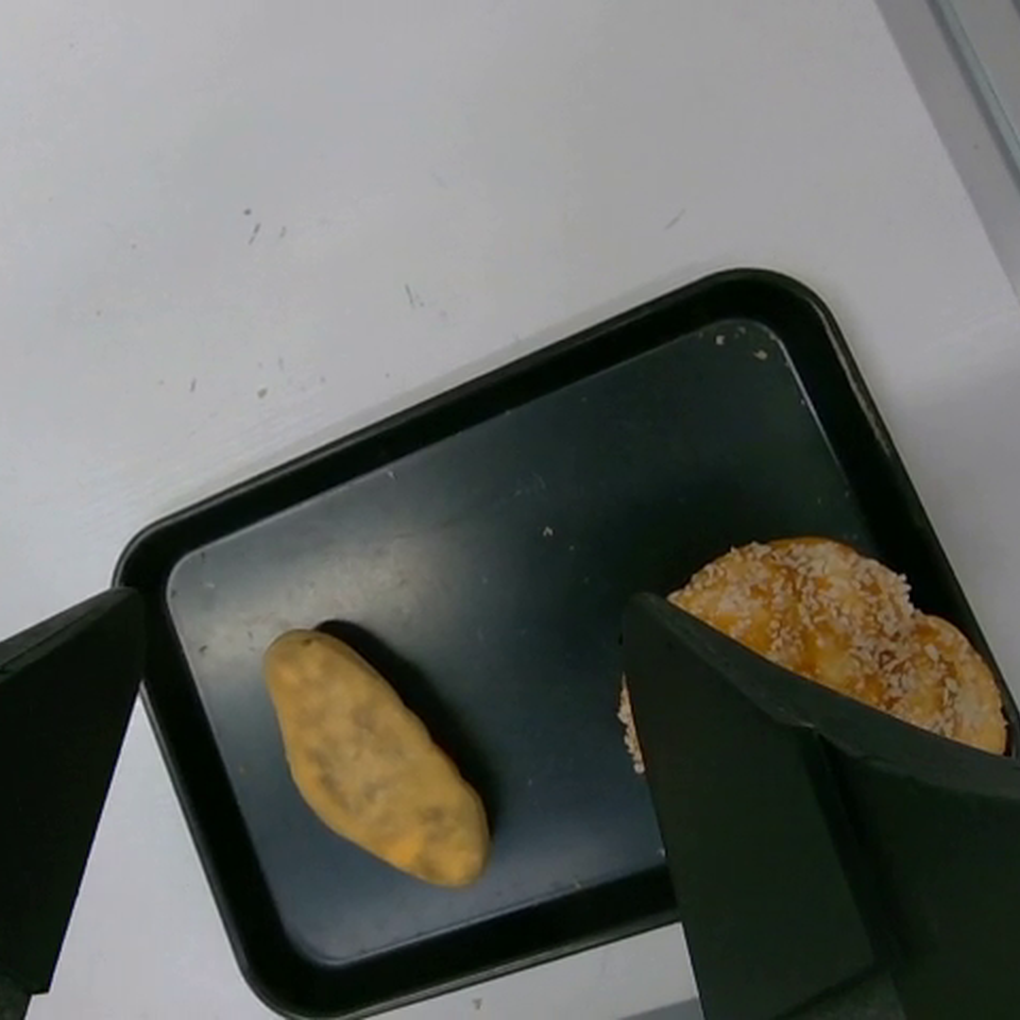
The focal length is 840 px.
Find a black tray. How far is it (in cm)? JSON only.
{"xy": [564, 598], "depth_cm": 37.1}
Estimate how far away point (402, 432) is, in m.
0.371
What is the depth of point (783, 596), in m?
0.277
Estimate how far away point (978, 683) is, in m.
0.259
